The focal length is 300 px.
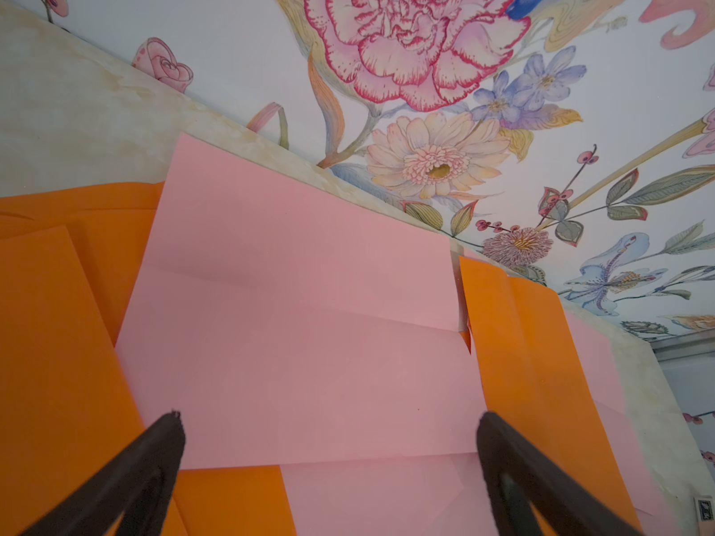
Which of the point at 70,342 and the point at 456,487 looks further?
the point at 456,487

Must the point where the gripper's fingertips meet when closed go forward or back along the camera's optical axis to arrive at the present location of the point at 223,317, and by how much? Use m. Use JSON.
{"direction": "forward", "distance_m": 0.097}

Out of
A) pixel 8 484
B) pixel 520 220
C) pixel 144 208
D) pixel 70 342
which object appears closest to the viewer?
pixel 8 484

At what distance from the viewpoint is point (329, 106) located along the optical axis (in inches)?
10.81

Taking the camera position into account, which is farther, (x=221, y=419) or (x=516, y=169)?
(x=516, y=169)

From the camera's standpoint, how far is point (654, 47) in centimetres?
23.6

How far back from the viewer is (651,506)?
38.2 centimetres

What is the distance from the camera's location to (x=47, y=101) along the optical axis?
0.193 m

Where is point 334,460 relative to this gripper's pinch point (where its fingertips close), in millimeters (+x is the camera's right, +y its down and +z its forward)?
(-8, 71, 105)

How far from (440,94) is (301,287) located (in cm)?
19.6

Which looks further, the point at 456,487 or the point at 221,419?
the point at 456,487

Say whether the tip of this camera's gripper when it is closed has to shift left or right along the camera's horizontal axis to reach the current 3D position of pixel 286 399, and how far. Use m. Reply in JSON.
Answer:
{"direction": "left", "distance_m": 0.039}

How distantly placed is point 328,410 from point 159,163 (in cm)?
21.8

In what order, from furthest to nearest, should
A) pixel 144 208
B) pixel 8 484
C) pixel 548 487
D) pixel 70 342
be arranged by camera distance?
pixel 144 208, pixel 70 342, pixel 8 484, pixel 548 487

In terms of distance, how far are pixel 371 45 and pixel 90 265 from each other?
0.243 meters

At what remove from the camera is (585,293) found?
518 mm

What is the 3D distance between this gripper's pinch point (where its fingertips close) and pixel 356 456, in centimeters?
13.7

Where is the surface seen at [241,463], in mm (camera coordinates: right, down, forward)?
(-67, 104, 168)

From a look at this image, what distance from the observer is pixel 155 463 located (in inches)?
3.05

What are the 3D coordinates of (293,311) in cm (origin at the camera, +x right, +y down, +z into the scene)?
(-5.0, 3.2, 23.0)

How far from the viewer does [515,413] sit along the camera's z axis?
12.27 inches

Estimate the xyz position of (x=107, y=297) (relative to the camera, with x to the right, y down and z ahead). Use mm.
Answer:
(-143, 16, 159)

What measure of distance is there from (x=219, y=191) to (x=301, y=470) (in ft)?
0.619

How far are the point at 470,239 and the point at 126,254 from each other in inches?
15.10

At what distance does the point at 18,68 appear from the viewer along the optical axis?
19.1 cm

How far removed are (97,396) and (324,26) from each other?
10.61 inches

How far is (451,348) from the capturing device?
1.022 feet
